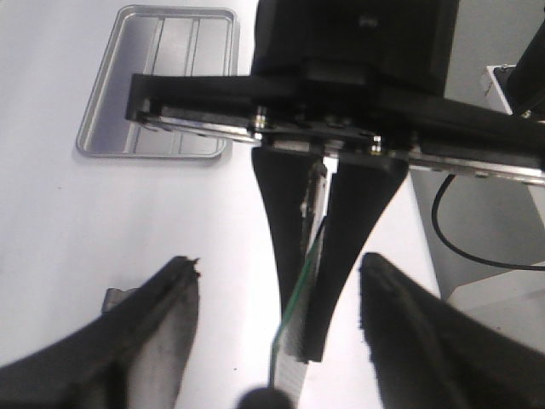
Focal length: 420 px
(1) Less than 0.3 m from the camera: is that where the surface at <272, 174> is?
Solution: Yes.
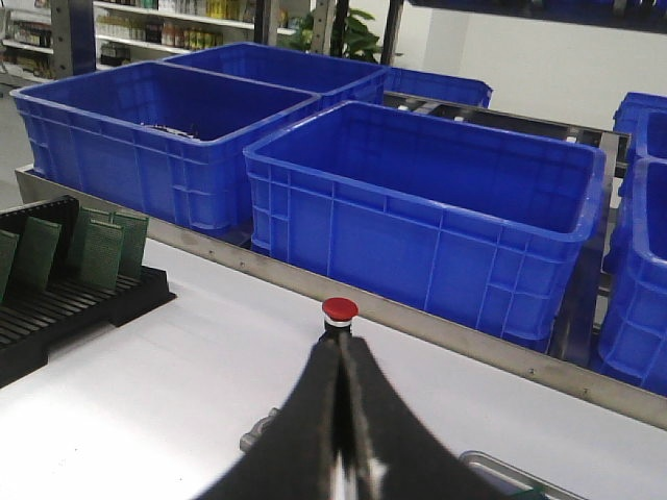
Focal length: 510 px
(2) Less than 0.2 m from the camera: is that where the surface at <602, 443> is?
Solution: No.
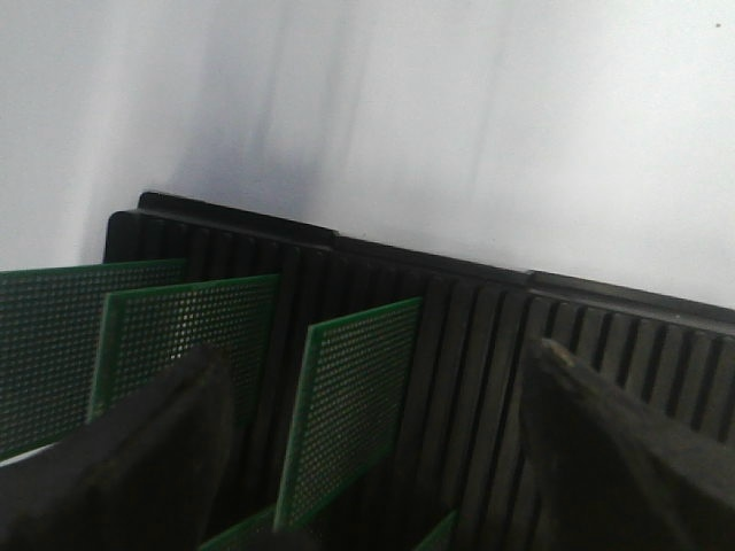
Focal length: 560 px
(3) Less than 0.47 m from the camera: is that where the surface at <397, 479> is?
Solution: Yes.
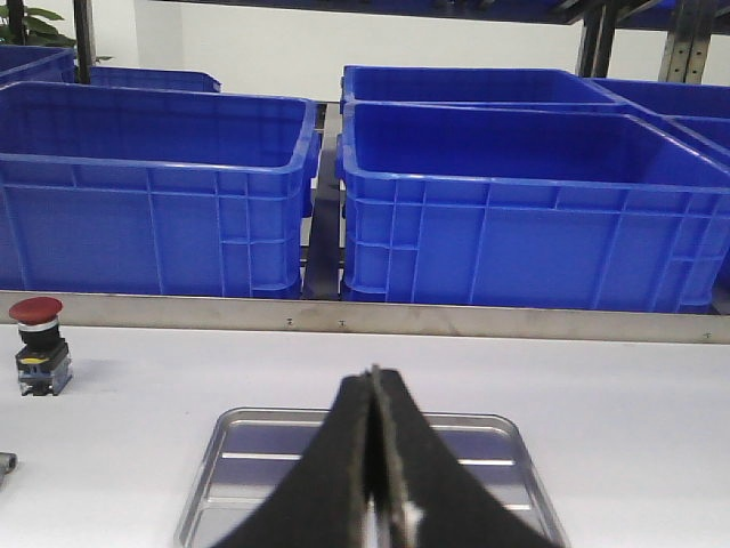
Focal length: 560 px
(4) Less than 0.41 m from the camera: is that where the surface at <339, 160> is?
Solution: No.
